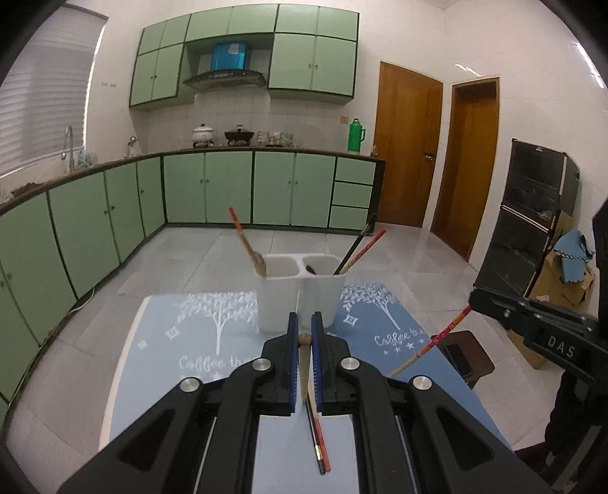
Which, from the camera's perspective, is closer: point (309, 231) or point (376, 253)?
point (376, 253)

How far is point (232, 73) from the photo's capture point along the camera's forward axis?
1.548 meters

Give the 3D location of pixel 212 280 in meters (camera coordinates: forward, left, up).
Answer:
(1.400, 0.578, -0.138)

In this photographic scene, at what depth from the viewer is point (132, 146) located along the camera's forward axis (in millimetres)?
1732

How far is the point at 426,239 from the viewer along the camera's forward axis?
242.7 centimetres

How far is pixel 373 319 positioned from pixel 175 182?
2.198m

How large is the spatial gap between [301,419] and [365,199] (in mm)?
2090

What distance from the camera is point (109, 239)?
1.186m

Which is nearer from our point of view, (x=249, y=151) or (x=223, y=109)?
(x=249, y=151)

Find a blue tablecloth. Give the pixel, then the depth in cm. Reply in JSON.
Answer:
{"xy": [178, 342], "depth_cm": 34.7}

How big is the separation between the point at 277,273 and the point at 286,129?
235.5cm

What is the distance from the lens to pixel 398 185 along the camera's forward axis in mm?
2594

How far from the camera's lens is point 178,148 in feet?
7.332

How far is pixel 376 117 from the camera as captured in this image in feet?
7.234

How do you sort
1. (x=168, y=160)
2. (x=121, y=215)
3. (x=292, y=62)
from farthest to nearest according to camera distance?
(x=168, y=160) → (x=292, y=62) → (x=121, y=215)

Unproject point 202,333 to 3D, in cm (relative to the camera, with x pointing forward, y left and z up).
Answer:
(37.5, 18.2, -13.5)

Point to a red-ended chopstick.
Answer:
(436,341)

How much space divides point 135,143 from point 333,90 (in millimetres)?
2093

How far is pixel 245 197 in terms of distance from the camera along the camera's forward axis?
80.98 inches
